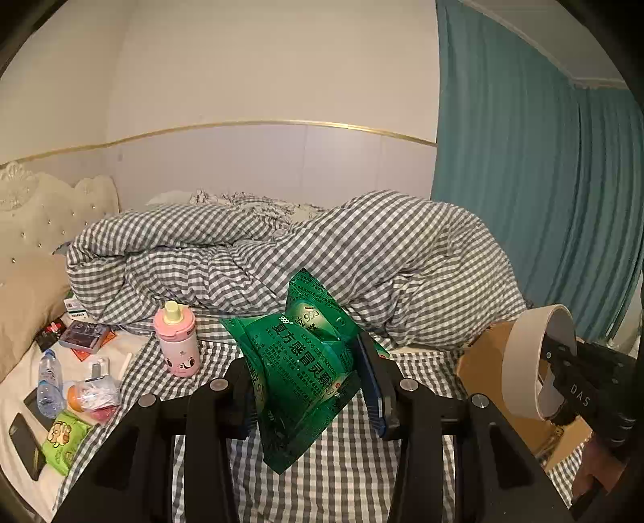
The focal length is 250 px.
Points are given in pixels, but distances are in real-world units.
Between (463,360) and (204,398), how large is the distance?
49.6cm

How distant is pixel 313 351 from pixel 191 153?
56.04 inches

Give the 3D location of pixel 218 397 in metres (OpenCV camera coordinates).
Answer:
(-0.030, 0.039, 0.069)

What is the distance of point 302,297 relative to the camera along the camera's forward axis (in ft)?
0.384

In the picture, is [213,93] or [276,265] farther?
[213,93]

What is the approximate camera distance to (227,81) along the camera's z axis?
38.05 inches

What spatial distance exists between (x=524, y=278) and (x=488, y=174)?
3.414ft

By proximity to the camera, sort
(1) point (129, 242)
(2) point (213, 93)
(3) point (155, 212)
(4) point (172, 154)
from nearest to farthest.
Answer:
(1) point (129, 242) < (3) point (155, 212) < (2) point (213, 93) < (4) point (172, 154)

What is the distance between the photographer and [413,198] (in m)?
0.554

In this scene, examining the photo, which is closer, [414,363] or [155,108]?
[414,363]

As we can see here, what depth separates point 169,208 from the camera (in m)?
0.527

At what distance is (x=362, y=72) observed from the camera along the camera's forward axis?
3.117 feet

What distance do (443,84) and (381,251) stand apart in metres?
1.315

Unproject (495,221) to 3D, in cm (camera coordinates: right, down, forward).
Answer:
(127.2, -37.9, 135.7)

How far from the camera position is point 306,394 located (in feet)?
0.290

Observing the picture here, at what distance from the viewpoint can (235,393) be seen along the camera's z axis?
0.246 ft

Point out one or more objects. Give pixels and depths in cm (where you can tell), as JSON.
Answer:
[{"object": "teal curtain", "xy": [523, 200]}, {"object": "bunched checked duvet", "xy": [362, 250], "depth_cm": 46.6}, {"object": "water bottle", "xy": [48, 381]}, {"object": "box", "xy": [483, 362], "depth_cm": 35.9}, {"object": "tape roll", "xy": [523, 362]}, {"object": "dark phone", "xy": [26, 447]}]

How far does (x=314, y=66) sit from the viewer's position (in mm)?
940
